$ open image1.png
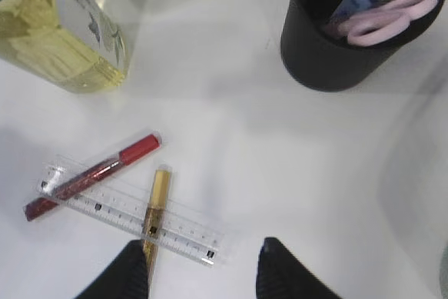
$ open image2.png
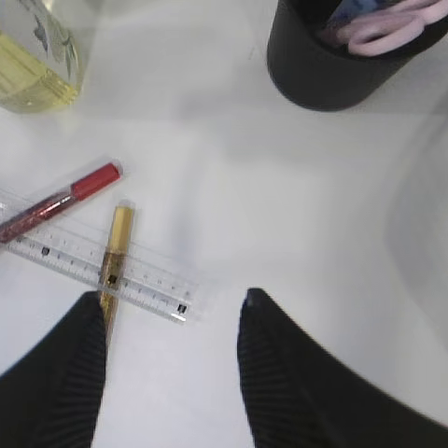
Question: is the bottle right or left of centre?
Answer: Left

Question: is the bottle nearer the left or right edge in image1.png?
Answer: Left

